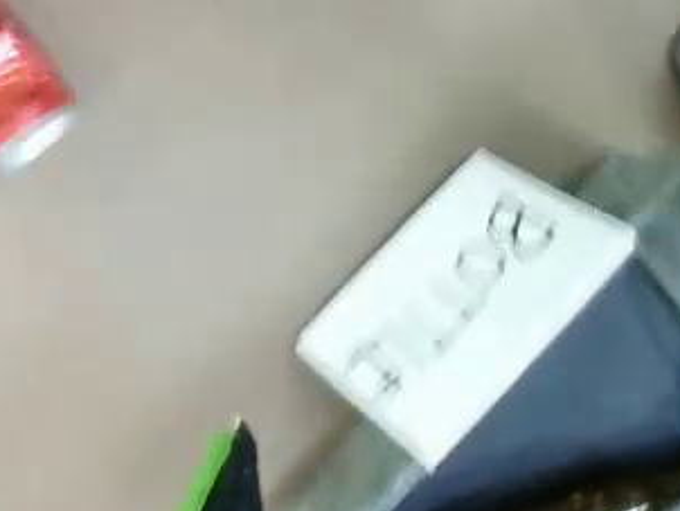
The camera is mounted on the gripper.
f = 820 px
**Question:** Give me the range from the camera to the surface at <413, 59>.
[A] 25.2cm
[B] 59.8cm
[C] 38.8cm
**Answer:** C

**Question:** depth of the surface at <642, 509>
[A] 66.8cm
[B] 24.6cm
[C] 40.5cm
**Answer:** C

**Question:** Farther one, the surface at <564, 77> or the surface at <505, 232>?
[A] the surface at <564, 77>
[B] the surface at <505, 232>
**Answer:** A

